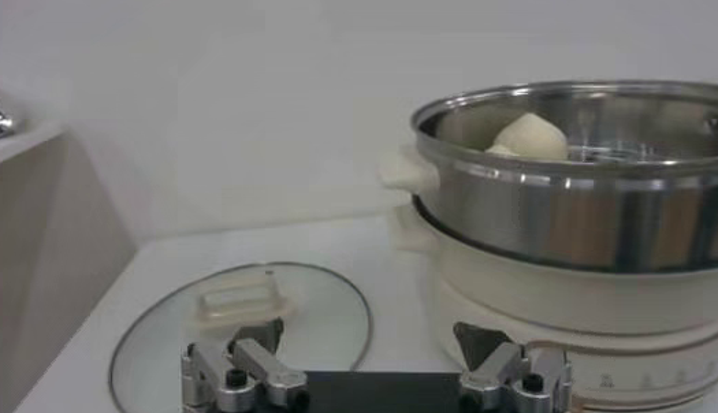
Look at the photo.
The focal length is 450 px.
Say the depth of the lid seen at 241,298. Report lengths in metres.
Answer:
Its depth is about 0.492 metres.
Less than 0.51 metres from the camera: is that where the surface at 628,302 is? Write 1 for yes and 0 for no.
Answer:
1
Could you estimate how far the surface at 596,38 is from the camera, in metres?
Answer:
0.646 metres, roughly.
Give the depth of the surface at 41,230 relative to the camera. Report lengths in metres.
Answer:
0.726 metres, roughly.
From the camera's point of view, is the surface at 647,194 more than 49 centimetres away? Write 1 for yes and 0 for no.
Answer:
0
